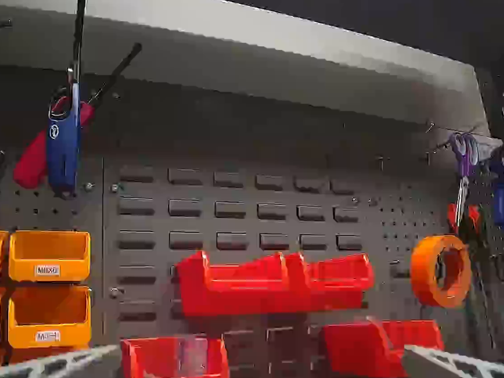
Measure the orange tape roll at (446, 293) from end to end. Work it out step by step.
Actual size ≈ 11.2 cm
Opposite edges: (437, 236), (443, 306)
Size in the image = √((443 − 437)² + (306 − 236)²) = 70 px
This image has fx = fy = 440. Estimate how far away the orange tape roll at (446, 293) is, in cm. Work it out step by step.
Distance = focal length × actual size ÷ size in the image = 440 × 11.2 ÷ 70 = 70.4 cm
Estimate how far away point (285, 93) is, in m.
0.930
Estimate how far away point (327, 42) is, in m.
1.013
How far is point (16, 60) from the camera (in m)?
0.721
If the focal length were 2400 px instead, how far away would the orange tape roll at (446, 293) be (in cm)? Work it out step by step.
Distance = focal length × actual size ÷ size in the image = 2400 × 11.2 ÷ 70 = 384.0 cm
